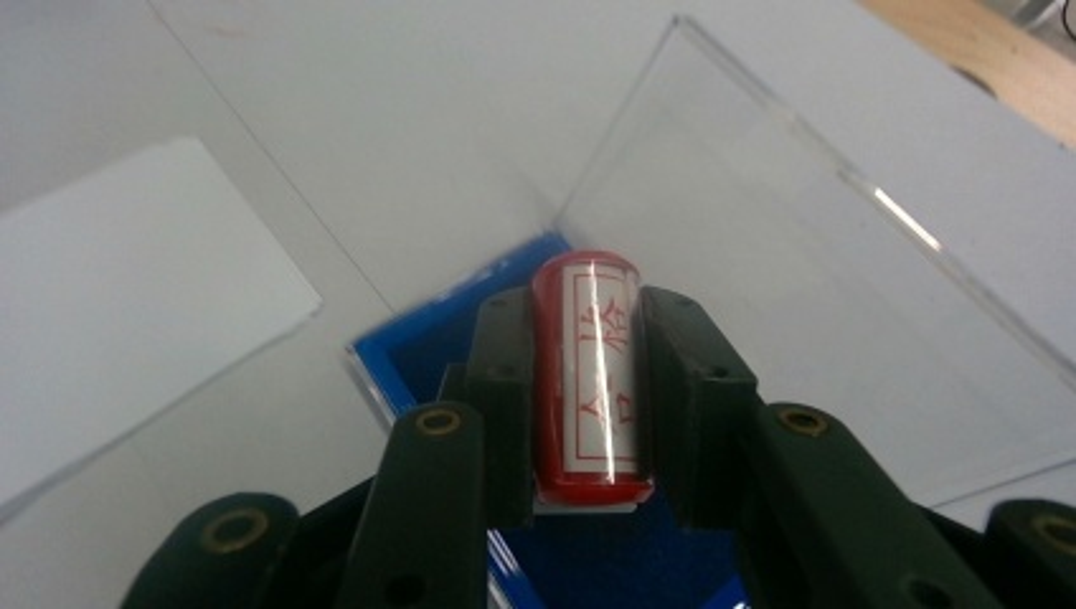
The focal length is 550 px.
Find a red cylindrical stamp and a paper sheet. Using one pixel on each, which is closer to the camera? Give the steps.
Red cylindrical stamp: pixel (592, 470), depth ≈ 8.1 cm
Paper sheet: pixel (156, 285), depth ≈ 20.0 cm
Depths: 8.1 < 20.0
Closer: red cylindrical stamp
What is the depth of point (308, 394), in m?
0.188
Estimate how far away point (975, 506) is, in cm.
18.9
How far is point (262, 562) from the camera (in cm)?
5.3
